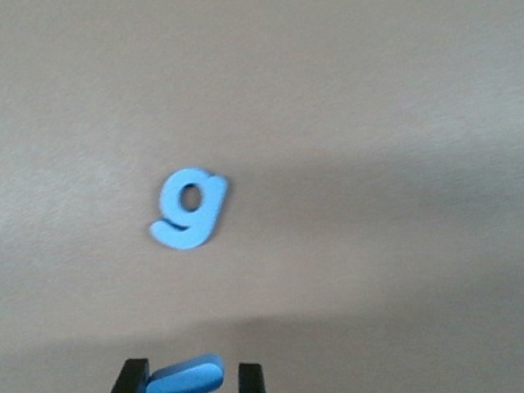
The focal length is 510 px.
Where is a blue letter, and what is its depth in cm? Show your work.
Position in the image: (184, 228)
Edge pixels: (174, 248), (201, 169)
Span in the image = √((201 - 174)² + (248 - 169)²) = 83 px
Physical span ≈ 3.3 cm
Distance from the camera = focal length × physical span / span in the image = 510 × 3.3 / 83 = 20.3 cm
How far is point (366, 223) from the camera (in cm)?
21.0
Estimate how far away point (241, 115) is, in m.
0.21
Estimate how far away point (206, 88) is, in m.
0.21
